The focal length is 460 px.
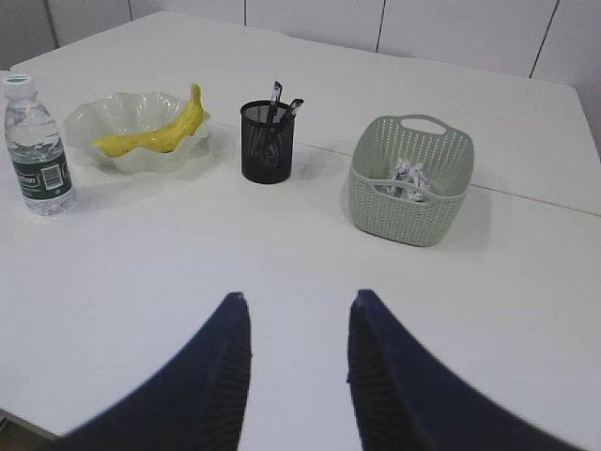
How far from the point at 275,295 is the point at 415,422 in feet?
1.530

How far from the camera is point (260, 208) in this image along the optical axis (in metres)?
0.656

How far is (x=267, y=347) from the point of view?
1.531 feet

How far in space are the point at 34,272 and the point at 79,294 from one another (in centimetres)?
7.0

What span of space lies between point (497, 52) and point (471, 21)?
0.330ft

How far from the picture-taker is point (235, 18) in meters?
1.374

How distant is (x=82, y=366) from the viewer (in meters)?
0.438

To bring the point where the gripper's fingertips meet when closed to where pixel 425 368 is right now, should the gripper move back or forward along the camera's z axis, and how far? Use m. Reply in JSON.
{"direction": "back", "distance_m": 0.040}

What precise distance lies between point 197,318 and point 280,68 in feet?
2.523

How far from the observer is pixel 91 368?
43.7cm

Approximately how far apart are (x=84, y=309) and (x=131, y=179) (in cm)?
25.1

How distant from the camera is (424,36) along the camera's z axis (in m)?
1.199

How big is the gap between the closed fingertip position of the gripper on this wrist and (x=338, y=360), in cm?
36.3

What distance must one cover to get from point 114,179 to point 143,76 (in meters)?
0.405

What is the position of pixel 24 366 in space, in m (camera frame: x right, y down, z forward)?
(-0.260, 0.149, 0.434)

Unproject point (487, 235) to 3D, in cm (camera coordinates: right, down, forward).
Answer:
(25.7, 3.9, 64.1)

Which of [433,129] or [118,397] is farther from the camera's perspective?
[433,129]

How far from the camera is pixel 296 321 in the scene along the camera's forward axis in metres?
0.494

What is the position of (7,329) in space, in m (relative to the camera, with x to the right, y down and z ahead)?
(-0.297, 0.123, 0.467)

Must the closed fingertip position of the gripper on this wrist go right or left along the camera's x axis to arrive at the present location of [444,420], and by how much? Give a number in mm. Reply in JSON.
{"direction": "right", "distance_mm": 21}

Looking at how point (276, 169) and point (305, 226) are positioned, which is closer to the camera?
point (305, 226)

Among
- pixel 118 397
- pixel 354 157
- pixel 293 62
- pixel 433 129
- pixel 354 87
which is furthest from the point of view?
pixel 293 62

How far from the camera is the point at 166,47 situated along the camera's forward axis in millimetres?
1166

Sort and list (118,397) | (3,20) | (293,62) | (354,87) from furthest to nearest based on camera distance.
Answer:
(3,20) > (293,62) > (354,87) > (118,397)

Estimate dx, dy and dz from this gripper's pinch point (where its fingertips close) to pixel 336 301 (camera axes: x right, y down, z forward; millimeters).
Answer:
(40, 81, 402)

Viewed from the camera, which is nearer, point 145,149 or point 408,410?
point 408,410

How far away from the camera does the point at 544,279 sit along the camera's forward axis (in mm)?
575
